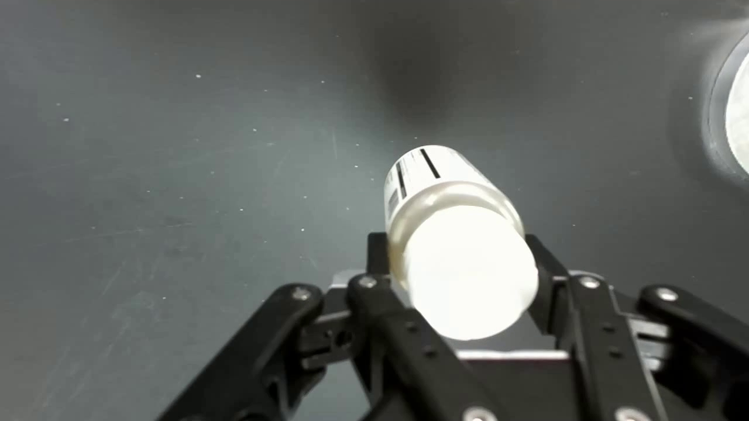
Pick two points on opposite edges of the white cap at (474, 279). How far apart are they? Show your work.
True span ≈ 4.3 cm
Endpoints: (424, 222), (513, 323)
Span in pixels = √((513 - 424)² + (323 - 222)²) = 135 px
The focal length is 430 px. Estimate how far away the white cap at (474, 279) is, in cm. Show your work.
Depth = focal length × true span / span in pixels = 430 × 4.3 / 135 = 13.7 cm
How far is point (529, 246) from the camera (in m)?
0.152
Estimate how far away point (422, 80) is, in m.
0.346
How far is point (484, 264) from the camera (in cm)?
13.4
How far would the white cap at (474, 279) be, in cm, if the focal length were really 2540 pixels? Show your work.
Depth = focal length × true span / span in pixels = 2540 × 4.3 / 135 = 80.9 cm
